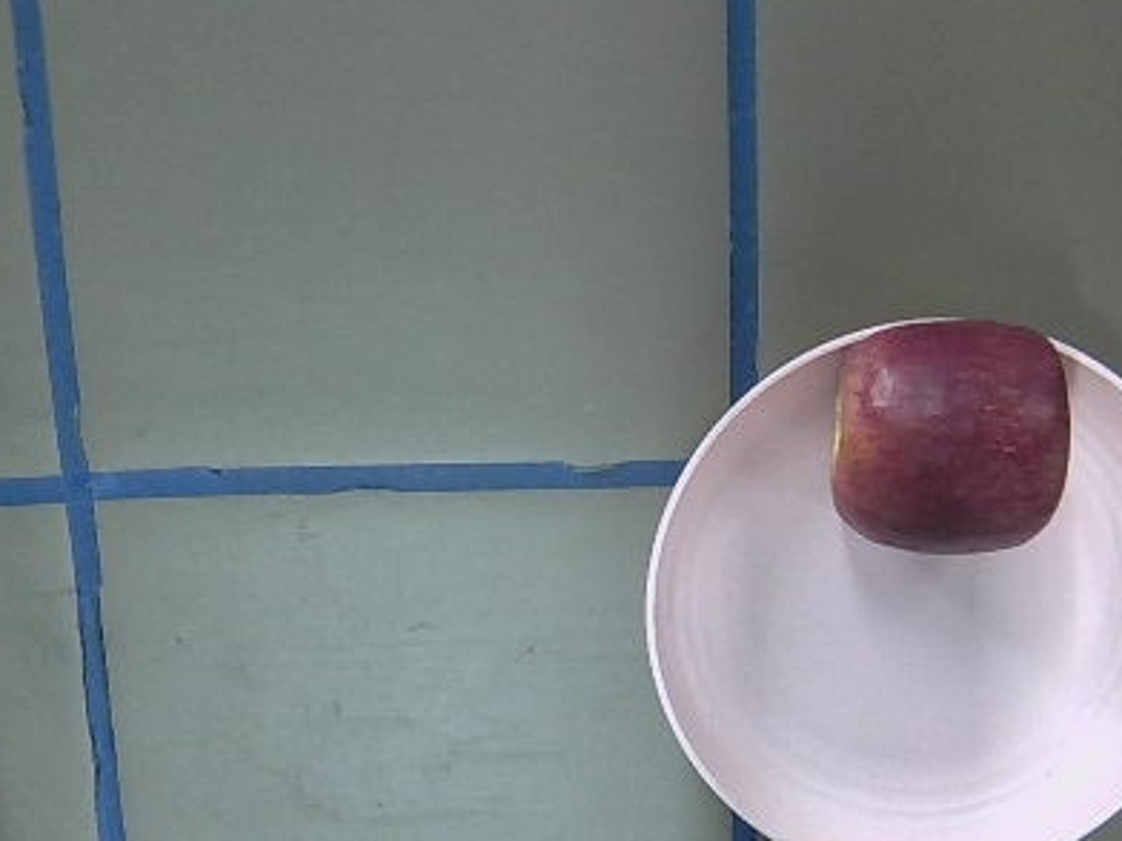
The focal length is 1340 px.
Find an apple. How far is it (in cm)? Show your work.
Pixel: (951, 410)
Endpoints: (837, 437), (1069, 437)
Apparent size = 1069 - 837 = 232 px
True size: about 6.9 cm
Depth = focal length * true size / apparent size = 1340 * 6.9 / 232 = 39.9 cm
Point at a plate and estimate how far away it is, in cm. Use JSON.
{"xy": [925, 719], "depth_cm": 49.3}
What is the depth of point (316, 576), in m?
0.49
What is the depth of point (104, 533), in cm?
48.5
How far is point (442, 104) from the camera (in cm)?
45.5
